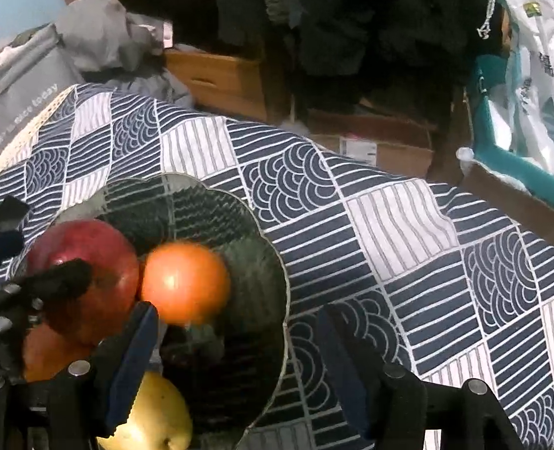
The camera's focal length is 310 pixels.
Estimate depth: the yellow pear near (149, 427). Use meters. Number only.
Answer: 0.122
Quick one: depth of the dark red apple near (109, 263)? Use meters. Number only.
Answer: 0.153
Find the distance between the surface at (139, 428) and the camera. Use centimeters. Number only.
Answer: 11.9
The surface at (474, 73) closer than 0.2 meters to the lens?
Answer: no
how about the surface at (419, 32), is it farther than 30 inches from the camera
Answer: no
